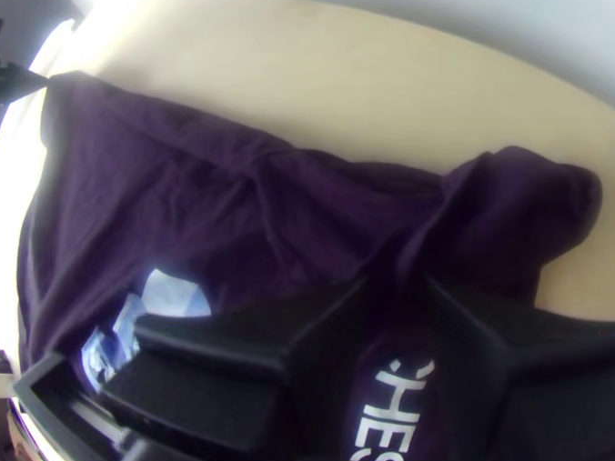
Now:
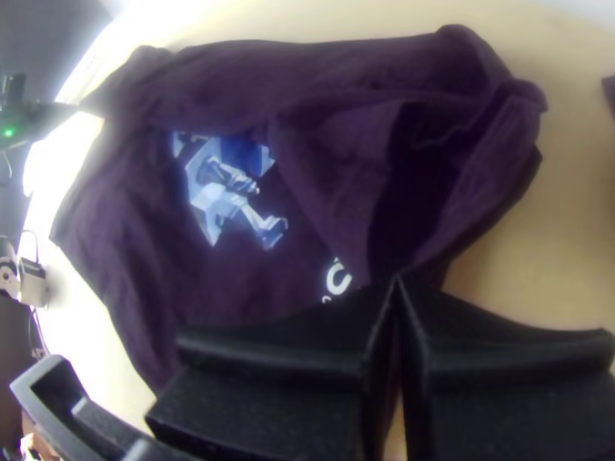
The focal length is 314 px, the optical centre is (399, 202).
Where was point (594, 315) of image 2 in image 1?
out of view
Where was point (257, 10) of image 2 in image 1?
[164, 69]
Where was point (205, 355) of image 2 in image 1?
on the gripper
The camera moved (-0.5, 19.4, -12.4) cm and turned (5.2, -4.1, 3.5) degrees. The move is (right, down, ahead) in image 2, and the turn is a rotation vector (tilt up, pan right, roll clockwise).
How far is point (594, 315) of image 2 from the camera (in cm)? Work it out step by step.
Match in image 1: out of view, so can't triangulate
Depth by eye ~ 19.7 cm
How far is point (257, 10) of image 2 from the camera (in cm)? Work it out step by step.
Match in image 1: (164, 69)
Lens distortion: too large to triangulate
Depth by eye ~ 36.9 cm
